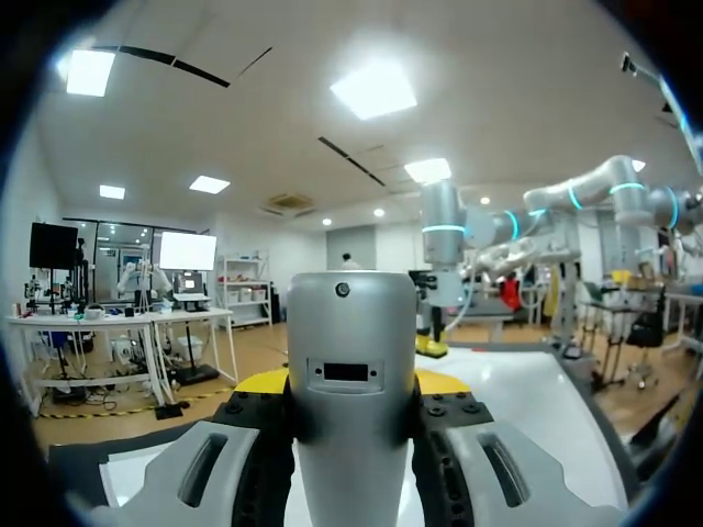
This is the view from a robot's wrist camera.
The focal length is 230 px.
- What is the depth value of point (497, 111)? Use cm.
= 161.3
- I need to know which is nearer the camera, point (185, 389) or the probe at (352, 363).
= probe at (352, 363)
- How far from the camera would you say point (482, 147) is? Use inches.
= 92.2
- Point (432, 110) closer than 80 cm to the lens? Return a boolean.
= false
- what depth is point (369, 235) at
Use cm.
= 585.9
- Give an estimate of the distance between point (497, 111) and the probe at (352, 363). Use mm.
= 2669
